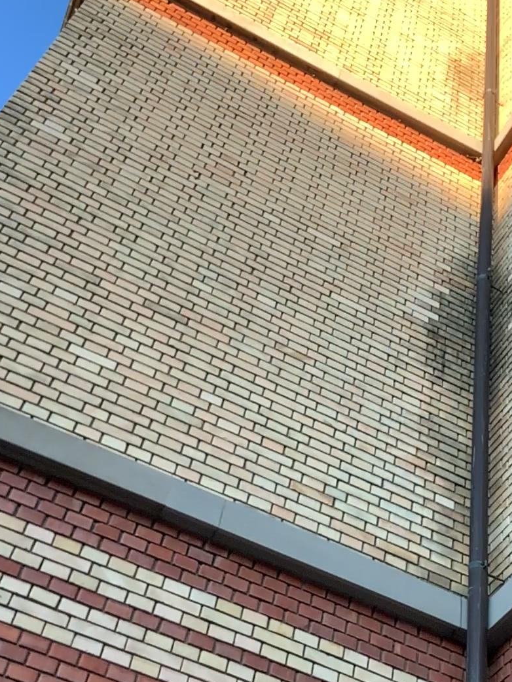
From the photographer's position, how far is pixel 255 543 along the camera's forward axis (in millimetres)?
4955

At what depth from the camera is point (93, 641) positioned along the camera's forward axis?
171 inches

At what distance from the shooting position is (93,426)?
506cm

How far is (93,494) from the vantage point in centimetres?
483

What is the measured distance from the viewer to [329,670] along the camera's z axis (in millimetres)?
4707
